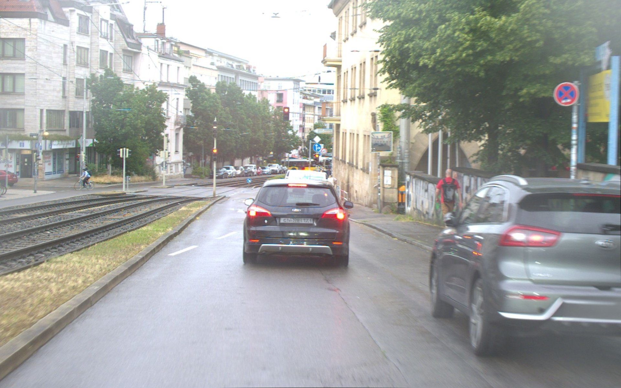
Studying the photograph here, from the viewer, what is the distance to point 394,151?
48585mm

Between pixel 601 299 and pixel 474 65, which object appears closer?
pixel 601 299

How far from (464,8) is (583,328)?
16765 mm

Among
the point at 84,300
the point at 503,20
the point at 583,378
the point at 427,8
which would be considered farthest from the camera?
the point at 427,8

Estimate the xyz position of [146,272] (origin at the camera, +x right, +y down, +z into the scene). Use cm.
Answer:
(-247, 125, 1681)

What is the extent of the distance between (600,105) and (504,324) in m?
16.5

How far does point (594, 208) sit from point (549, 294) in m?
0.76

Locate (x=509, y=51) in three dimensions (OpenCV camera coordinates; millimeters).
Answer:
(4339, -2978, 23928)

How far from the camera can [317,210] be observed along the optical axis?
17.8 m

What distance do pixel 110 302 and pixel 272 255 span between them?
5635 mm

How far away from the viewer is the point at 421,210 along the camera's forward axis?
40.9 metres

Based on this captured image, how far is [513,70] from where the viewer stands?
2663cm

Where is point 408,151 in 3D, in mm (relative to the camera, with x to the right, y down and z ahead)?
(4433, -1698, 49072)

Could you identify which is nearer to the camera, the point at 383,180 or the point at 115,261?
the point at 115,261

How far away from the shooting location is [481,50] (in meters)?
23.4

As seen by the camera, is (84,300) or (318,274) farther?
(318,274)

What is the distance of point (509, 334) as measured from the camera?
346 inches

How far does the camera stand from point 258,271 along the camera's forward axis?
17.5 meters

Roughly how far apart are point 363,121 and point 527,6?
39.4 m

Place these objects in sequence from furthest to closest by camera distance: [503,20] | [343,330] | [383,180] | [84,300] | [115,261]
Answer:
[383,180]
[503,20]
[115,261]
[84,300]
[343,330]

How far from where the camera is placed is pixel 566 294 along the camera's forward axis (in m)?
8.72

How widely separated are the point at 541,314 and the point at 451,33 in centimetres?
1525

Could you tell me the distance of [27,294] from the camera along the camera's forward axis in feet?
39.2
